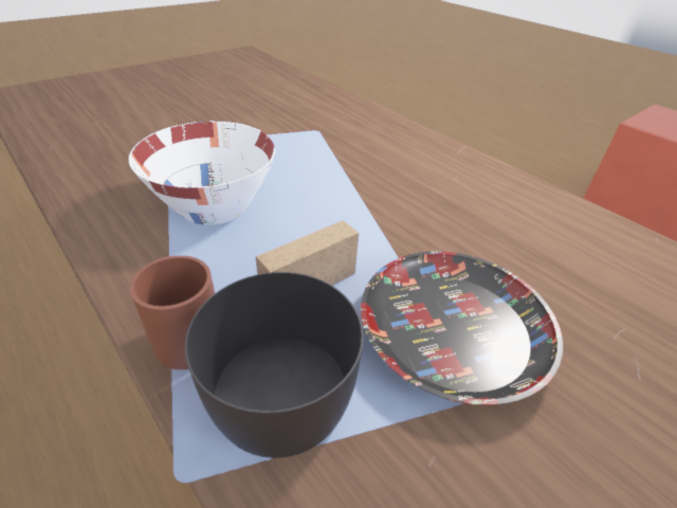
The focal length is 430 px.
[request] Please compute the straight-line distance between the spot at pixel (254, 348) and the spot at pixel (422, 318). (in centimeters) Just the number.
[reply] 14
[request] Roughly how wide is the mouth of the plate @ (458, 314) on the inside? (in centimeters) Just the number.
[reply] 15
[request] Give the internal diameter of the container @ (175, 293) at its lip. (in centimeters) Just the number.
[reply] 5
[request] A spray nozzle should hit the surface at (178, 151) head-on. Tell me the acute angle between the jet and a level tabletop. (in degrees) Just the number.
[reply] 27
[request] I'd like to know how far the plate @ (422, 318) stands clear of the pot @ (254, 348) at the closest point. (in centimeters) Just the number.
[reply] 2
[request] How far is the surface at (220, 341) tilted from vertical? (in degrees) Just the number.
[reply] 7
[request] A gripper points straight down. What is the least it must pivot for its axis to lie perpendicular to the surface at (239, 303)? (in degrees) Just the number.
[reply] 88
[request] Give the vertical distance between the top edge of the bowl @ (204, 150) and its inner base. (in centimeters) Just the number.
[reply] 6
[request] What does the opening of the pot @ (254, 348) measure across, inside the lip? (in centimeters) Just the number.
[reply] 11
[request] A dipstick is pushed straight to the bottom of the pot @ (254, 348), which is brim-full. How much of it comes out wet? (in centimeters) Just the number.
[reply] 7
